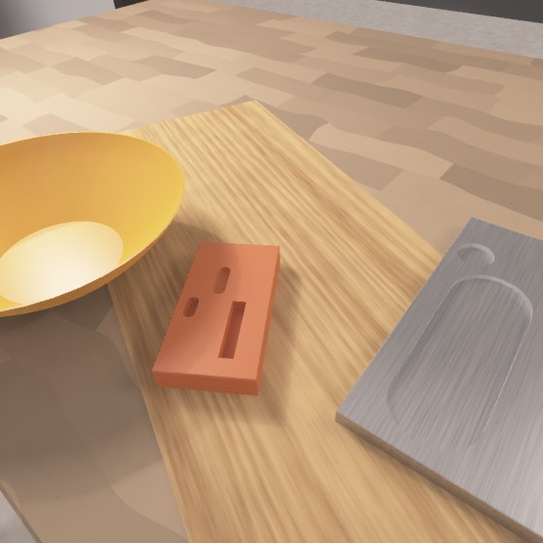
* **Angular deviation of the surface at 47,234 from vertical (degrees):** 90
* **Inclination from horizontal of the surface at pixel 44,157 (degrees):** 47
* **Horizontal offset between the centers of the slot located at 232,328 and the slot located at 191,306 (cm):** 3
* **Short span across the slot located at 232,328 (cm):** 1
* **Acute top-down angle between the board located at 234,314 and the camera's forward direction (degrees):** 9
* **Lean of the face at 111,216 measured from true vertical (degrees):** 52
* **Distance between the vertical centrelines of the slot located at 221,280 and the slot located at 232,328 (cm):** 4
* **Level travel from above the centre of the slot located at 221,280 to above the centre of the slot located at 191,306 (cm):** 3
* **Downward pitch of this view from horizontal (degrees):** 43
